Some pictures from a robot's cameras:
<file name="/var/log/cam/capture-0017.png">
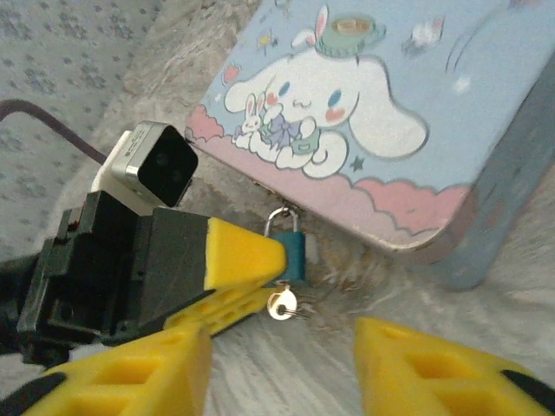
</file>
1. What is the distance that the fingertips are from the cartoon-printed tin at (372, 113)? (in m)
I estimate 0.087 metres.
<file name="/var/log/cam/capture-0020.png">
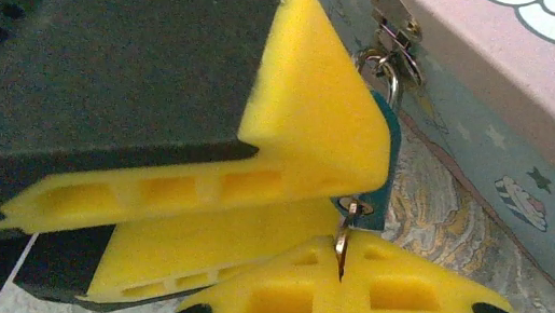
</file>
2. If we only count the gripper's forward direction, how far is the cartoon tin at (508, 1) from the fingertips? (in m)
0.017 metres or so.
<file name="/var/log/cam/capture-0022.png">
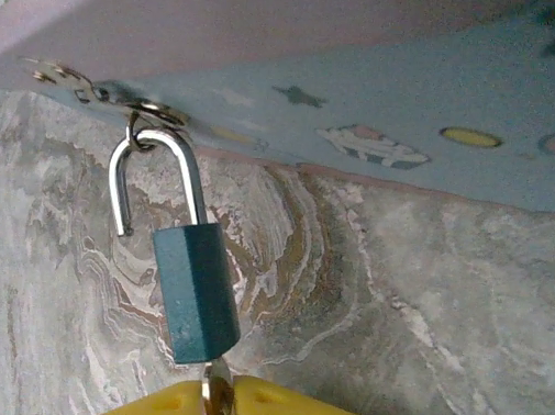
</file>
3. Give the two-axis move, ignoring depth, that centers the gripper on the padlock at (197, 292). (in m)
0.004 metres to the left and 0.027 metres up in the gripper's frame.
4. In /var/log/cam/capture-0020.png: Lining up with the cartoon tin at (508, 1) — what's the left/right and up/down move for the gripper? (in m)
It needs 0.034 metres to the right and 0.053 metres up.
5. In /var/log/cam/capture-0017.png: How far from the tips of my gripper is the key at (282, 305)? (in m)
Approximately 0.074 metres.
